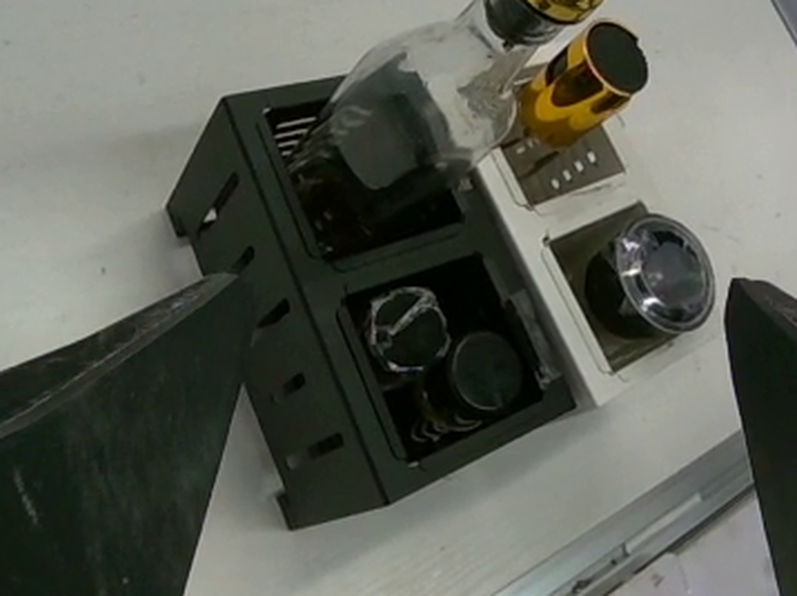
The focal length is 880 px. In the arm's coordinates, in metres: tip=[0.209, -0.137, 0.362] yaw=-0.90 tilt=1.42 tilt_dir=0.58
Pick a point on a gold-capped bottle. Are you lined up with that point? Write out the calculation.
Gold-capped bottle: at (426, 105)
Where the gripper would land if lowered vertically: (129, 540)
Error right in the image ~ 0.040 m
Error up in the image ~ 0.128 m
Image right, in the arm's axes = (cos(yaw), sin(yaw)) = (cos(-0.90), sin(-0.90)) = (0.622, -0.783)
Image up, in the arm's axes = (-sin(yaw), cos(yaw)) = (0.783, 0.622)
Move = error right * image right + error up * image up = 0.040 * (0.622, -0.783) + 0.128 * (0.783, 0.622) = (0.125, 0.048) m
Goal = tip + move = (0.209, -0.137) + (0.125, 0.048) = (0.334, -0.089) m
Distance to move = sqrt(0.125**2 + 0.048**2) = 0.134 m
Lined up (within 0.02 m)? 0.134 >= 0.02, so no
